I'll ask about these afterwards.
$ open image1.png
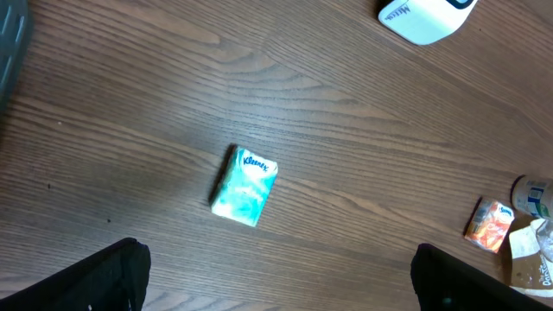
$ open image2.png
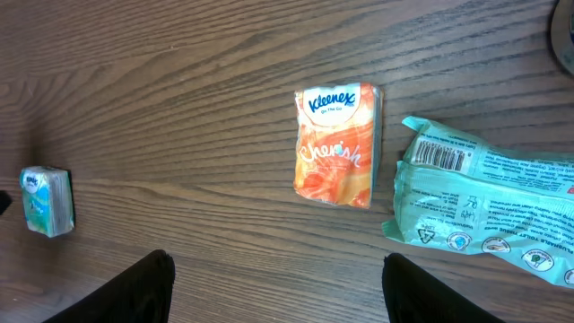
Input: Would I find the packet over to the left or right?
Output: left
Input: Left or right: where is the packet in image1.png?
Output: right
